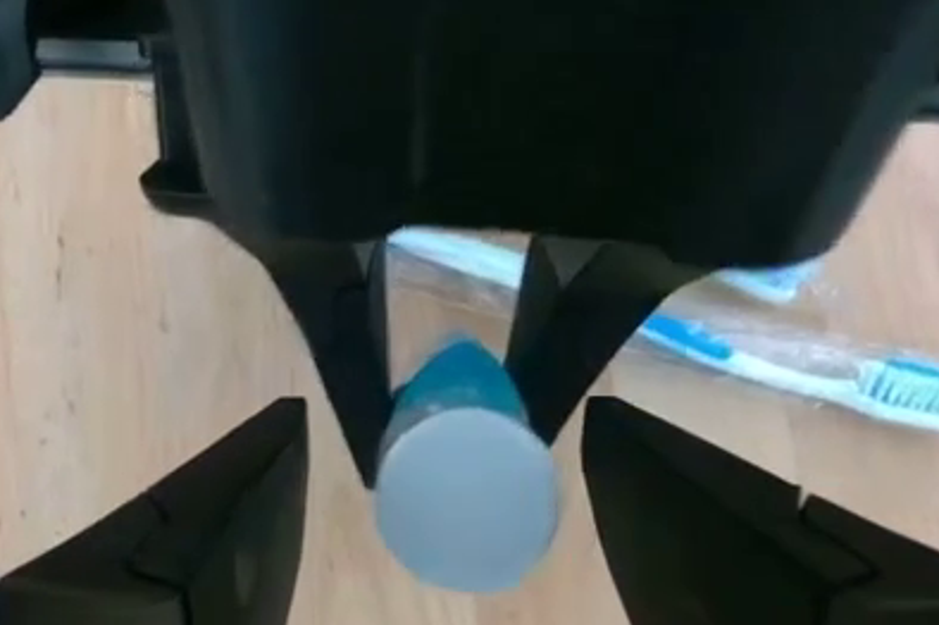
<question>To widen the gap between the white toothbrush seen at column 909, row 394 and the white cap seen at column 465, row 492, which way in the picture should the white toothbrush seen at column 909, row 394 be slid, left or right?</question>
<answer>right</answer>
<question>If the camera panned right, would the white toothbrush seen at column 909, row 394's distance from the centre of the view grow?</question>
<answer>no</answer>
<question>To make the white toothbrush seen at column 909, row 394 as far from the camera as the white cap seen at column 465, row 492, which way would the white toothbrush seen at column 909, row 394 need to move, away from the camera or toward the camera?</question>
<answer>toward the camera</answer>
